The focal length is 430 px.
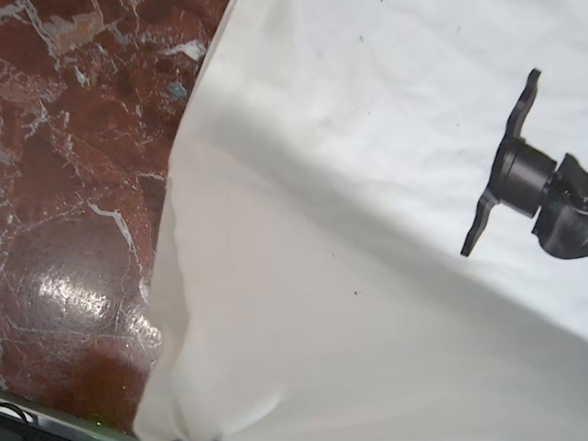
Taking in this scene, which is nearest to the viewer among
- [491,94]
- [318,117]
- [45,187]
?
[45,187]

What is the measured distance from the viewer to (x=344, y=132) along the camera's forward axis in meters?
0.282

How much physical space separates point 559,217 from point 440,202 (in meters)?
0.087

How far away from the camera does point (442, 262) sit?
1.031 ft

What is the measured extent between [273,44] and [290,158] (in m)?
0.064

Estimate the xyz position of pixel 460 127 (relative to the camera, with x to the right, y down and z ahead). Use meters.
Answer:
(0.101, -0.055, 0.303)

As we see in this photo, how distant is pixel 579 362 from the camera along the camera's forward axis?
353 mm

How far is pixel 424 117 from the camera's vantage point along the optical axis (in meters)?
0.295

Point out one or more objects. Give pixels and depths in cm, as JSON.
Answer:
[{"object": "cloth", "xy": [461, 174], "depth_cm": 30.9}]

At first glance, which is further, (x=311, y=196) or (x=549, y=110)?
(x=549, y=110)

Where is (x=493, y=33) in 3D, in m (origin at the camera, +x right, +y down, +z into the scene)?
(0.118, -0.108, 0.300)

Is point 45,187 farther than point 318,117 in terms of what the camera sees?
No

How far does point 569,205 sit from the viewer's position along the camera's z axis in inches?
13.20

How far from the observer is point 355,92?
0.280 metres

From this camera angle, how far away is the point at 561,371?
0.337 metres

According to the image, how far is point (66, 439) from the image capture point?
0.259 metres

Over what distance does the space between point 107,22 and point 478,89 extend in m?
0.231
